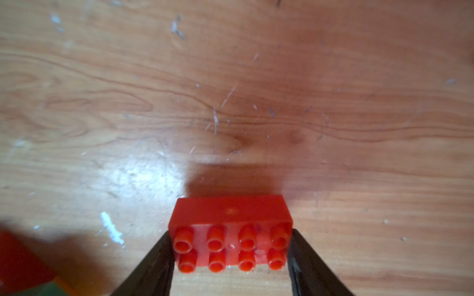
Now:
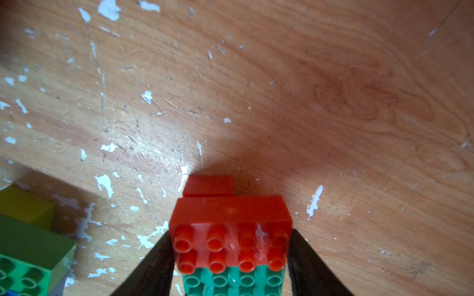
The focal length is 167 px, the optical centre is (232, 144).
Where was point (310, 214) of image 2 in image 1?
[124, 240]
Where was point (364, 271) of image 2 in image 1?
[235, 277]
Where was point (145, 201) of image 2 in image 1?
out of view
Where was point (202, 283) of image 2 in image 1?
out of view
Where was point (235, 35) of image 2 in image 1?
out of view
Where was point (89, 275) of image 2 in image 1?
out of view
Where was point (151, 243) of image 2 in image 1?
out of view
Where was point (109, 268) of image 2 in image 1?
out of view
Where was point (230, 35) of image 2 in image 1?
out of view
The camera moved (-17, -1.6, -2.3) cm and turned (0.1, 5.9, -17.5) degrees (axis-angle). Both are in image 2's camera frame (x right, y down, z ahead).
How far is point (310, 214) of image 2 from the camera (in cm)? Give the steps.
Same point in image 1: (124, 240)
Lens distortion: small, but non-square pixels can throw off triangulation
Depth ≈ 13.5 cm
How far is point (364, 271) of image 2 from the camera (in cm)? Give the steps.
Same point in image 1: (235, 277)
Lens distortion: small, but non-square pixels can throw off triangulation
Depth ≈ 16.1 cm
